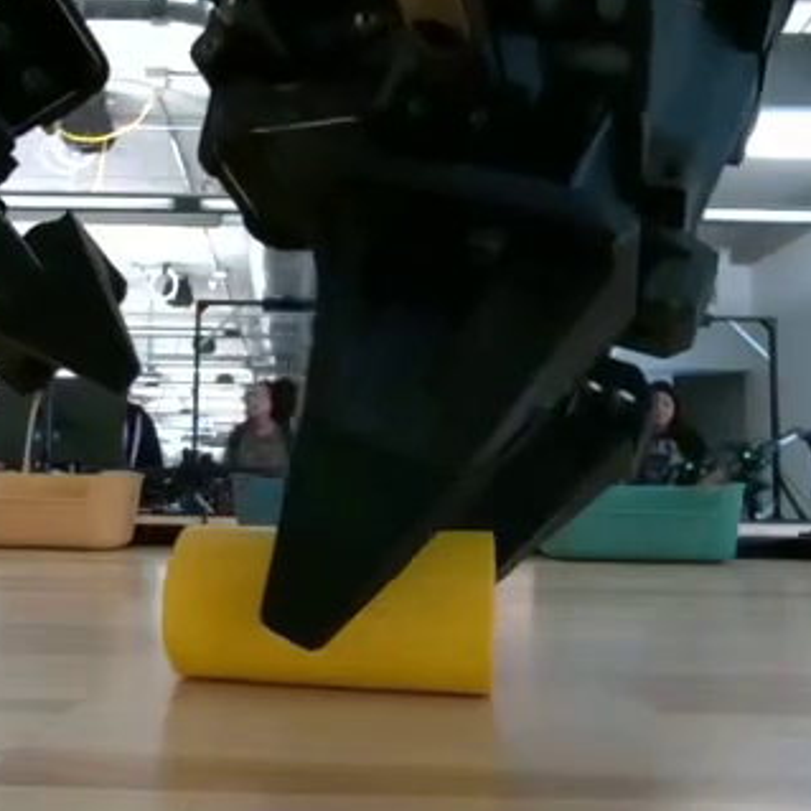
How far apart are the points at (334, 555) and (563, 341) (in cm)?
4.6
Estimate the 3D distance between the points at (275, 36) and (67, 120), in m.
0.199
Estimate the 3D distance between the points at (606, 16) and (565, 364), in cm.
4.6
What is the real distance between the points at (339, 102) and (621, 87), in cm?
8.6
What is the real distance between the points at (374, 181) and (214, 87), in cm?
8.2
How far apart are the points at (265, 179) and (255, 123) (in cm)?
2.0
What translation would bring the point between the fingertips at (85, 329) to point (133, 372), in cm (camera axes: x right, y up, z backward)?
0.8, -1.0, -2.3
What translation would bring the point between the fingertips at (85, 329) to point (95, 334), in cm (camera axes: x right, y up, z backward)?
-0.5, 0.2, -3.1
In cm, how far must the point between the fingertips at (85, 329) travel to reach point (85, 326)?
3.5
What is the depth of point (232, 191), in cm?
20.2
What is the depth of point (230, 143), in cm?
18.2
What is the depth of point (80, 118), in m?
0.297
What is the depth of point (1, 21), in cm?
25.0
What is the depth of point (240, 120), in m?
0.180
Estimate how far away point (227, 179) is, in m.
0.197
